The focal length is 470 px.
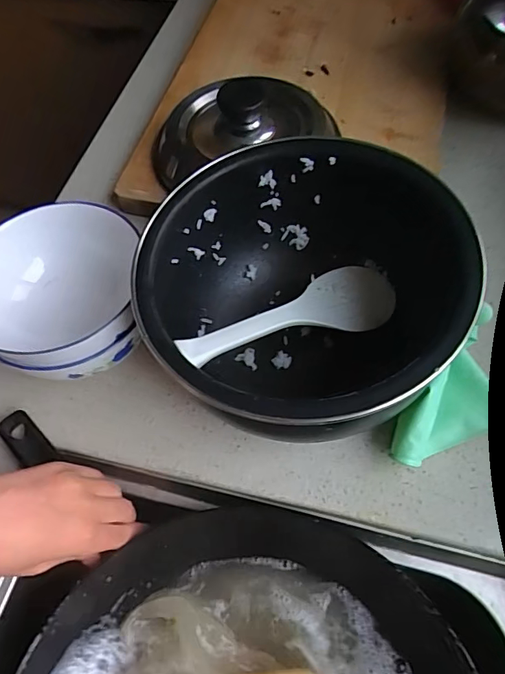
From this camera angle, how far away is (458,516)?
1.151 feet

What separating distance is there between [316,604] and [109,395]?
0.241 m

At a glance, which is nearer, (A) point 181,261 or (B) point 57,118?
(A) point 181,261

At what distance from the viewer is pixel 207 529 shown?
1.246ft

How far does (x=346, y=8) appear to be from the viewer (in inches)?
25.54

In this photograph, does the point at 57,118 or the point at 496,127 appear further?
the point at 57,118

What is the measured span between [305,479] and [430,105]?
1.523ft

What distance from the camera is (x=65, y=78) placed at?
107.5cm

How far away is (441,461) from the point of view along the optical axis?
1.220 ft

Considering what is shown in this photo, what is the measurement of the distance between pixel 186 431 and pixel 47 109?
1.169 m

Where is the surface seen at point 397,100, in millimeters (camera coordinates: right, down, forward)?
(170, -278, 549)

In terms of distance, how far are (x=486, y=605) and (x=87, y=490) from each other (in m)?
0.309

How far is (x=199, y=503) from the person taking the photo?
391mm

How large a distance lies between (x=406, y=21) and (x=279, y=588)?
71.8 cm

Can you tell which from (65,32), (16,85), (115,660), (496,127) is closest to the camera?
(115,660)

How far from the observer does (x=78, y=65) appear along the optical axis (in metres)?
1.007

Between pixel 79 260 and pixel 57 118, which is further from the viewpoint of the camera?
pixel 57 118

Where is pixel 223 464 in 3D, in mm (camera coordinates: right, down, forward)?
(-24, 103, 375)

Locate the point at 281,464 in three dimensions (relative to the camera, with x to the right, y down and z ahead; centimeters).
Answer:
(2.4, 10.2, 37.5)

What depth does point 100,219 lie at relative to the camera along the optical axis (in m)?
0.387

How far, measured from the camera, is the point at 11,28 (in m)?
0.983

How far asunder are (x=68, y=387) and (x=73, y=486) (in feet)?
0.367

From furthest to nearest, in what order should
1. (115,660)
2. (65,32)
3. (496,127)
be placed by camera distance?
1. (65,32)
2. (496,127)
3. (115,660)
